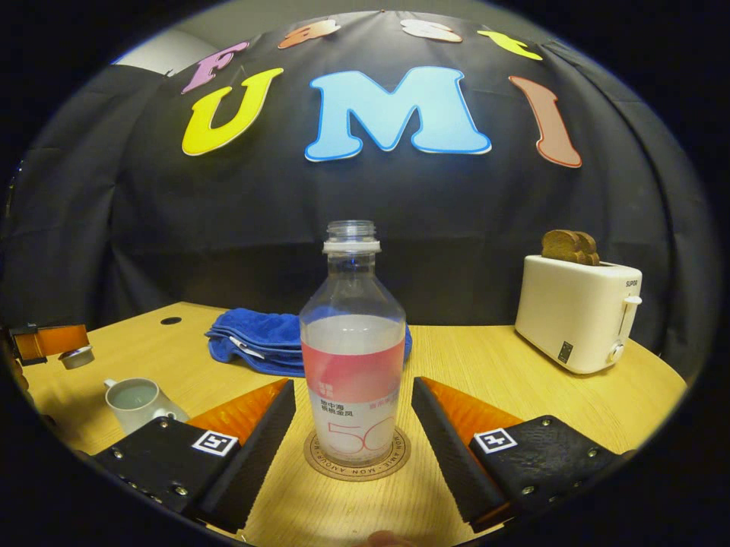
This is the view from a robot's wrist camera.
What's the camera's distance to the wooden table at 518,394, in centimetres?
21.0 centimetres

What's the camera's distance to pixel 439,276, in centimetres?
43.2 centimetres

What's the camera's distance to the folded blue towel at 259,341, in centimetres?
31.7 centimetres

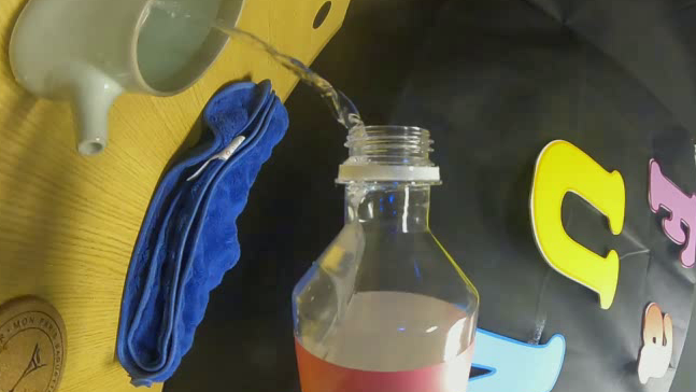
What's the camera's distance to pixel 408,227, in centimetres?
9.3 centimetres

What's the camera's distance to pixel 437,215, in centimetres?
53.3 centimetres

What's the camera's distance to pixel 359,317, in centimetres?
7.9 centimetres

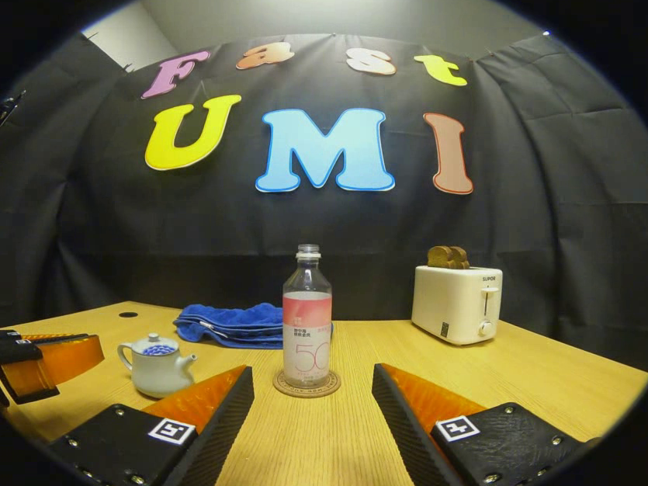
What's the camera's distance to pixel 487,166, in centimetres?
64.6 centimetres

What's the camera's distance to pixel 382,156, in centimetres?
64.8 centimetres

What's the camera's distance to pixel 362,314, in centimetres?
61.2 centimetres

